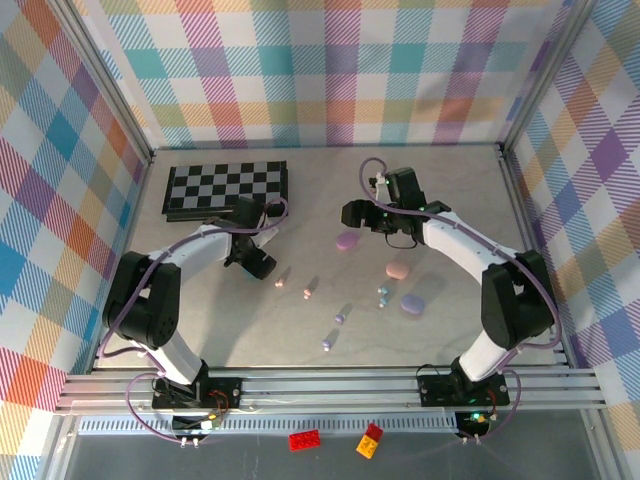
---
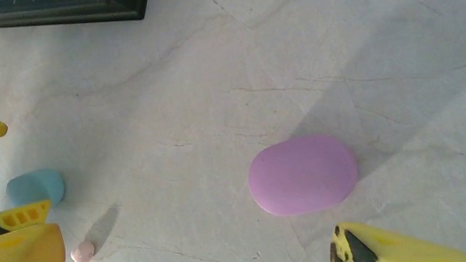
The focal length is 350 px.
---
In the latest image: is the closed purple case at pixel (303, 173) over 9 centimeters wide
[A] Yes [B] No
B
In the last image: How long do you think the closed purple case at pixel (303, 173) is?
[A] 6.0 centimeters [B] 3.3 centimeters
A
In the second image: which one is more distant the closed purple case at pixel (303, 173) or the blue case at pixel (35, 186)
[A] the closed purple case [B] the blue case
B
